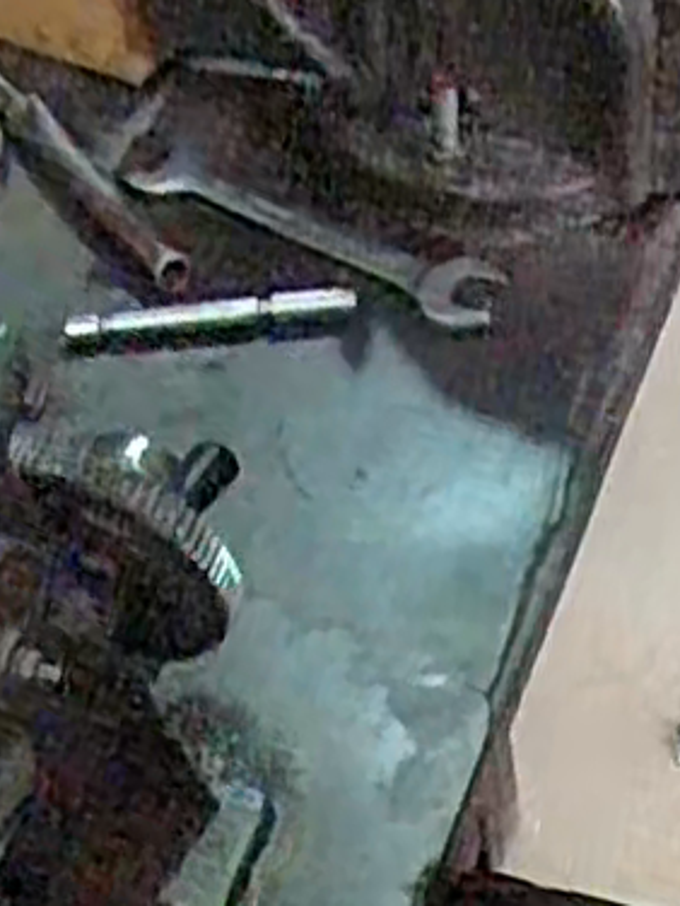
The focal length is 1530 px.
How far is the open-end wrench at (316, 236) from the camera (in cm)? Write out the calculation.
Opposite edges: (127, 172), (491, 308)
Physical size across the line of sight ≈ 15.0 cm
Apparent size = √((491 - 127)² + (308 - 172)²) = 389 px
Distance from the camera = focal length · physical size / apparent size = 1530 · 15.0 / 389 = 59.0 cm
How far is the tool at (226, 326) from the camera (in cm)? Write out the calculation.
Opposite edges: (61, 339), (358, 305)
Physical size across the line of sight ≈ 11.1 cm
Apparent size = √((358 - 61)² + (339 - 305)²) = 299 px
Distance from the camera = focal length · physical size / apparent size = 1530 · 11.1 / 299 = 56.8 cm
